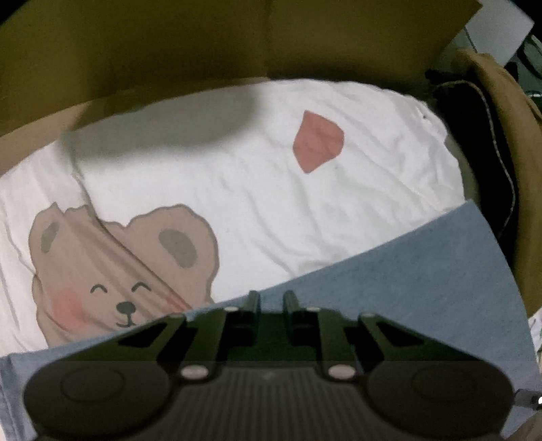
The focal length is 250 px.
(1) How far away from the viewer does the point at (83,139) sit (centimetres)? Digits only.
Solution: 21.2
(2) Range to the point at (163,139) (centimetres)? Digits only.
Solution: 22.0
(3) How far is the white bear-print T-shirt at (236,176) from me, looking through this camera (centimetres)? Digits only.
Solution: 21.4
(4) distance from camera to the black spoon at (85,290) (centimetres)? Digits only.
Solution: black spoon not visible
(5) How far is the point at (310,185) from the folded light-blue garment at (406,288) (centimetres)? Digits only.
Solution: 12.0
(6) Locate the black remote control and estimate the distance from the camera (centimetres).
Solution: no black remote control visible
